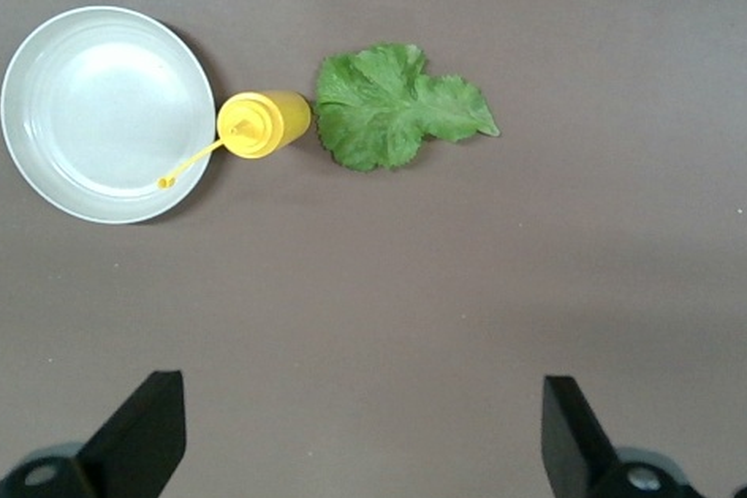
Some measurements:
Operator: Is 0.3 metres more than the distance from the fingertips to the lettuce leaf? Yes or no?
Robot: no
